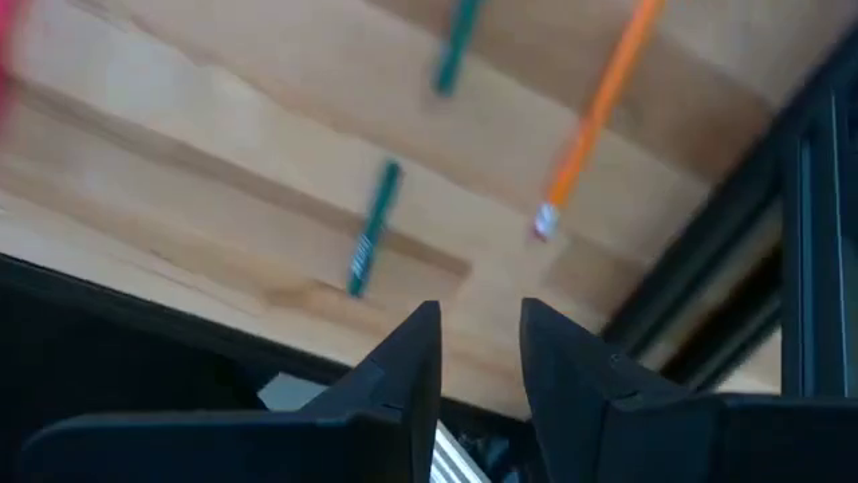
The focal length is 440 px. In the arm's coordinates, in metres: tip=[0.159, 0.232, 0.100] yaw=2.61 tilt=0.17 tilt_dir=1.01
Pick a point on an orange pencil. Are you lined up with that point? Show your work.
Orange pencil: pixel (605, 99)
Spot straight below the gripper: (459, 165)
Error right in the image ≈ 0.063 m
Error up in the image ≈ 0.030 m
Image right, in the arm's axes = (cos(yaw), sin(yaw)) = (cos(2.61), sin(2.61)) = (-0.862, 0.507)
Image up, in the arm's axes = (-sin(yaw), cos(yaw)) = (-0.507, -0.862)
Move = error right × image right + error up × image up = 0.063 × (-0.862, 0.507) + 0.030 × (-0.507, -0.862) = (-0.070, 0.006) m
Goal = tip + move = (0.159, 0.232) + (-0.070, 0.006) = (0.089, 0.238) m
Length of the move = √((-0.070)² + 0.006²) = 0.070 m
Lined up (within 0.02 m)? 0.070 ≥ 0.02, so no
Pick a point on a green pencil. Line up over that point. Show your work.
Green pencil: pixel (373, 230)
Spot straight below the gripper: (459, 165)
Error right in the image ≈ -0.042 m
Error up in the image ≈ -0.034 m
Image right, in the arm's axes = (cos(yaw), sin(yaw)) = (cos(2.61), sin(2.61)) = (-0.862, 0.507)
Image up, in the arm's axes = (-sin(yaw), cos(yaw)) = (-0.507, -0.862)
Move = error right × image right + error up × image up = -0.042 × (-0.862, 0.507) + (-0.034) × (-0.507, -0.862) = (0.053, 0.008) m
Goal = tip + move = (0.159, 0.232) + (0.053, 0.008) = (0.212, 0.240) m
Length of the move = √(0.053² + 0.008²) = 0.054 m
Already lined up (within 0.02 m)? 0.054 ≥ 0.02, so no
